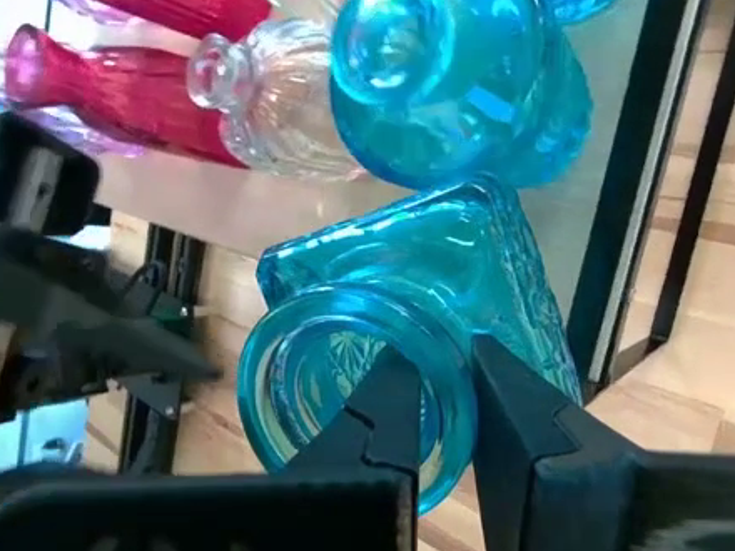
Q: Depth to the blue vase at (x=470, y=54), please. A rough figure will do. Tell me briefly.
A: Relative to the camera, the blue vase at (x=470, y=54) sits at a depth of 0.14 m.
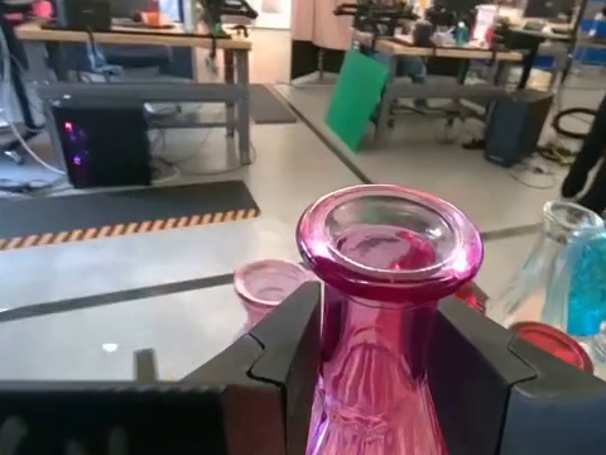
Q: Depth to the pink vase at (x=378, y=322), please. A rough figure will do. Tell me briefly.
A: Relative to the camera, the pink vase at (x=378, y=322) sits at a depth of 0.08 m.
